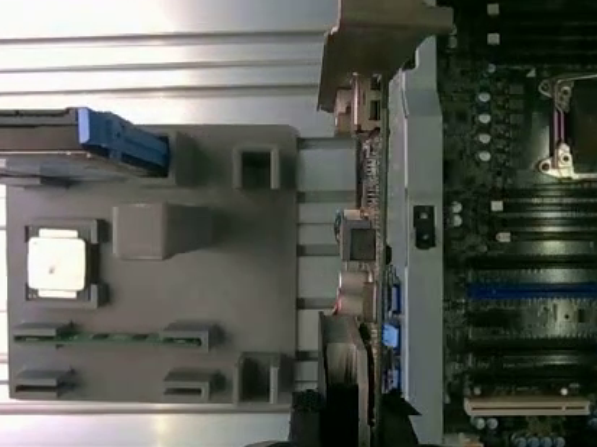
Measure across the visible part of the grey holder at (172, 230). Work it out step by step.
Physical span ≈ 21.7 cm
Edges: (9, 266), (297, 266)
Span in pixels = 297 - 9 = 288 px
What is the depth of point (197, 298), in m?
0.427
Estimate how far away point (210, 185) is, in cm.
42.3
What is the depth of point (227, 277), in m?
0.426
